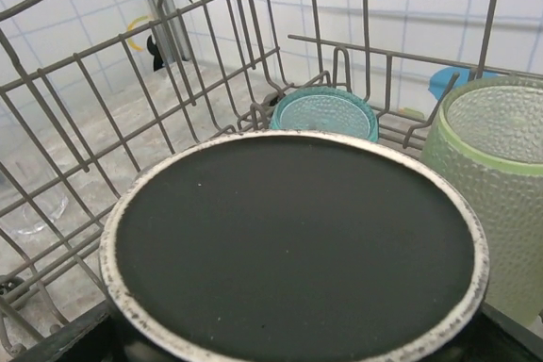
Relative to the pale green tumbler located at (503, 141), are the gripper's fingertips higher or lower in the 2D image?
lower

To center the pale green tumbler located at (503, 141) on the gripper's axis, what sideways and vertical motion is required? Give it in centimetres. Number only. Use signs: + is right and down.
[+7.7, -2.6]

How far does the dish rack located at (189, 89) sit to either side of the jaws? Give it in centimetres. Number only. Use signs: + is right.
-9.9

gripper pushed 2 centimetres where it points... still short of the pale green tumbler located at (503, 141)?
yep

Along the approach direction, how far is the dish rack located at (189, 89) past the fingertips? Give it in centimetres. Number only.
30.1

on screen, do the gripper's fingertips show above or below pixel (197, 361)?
above

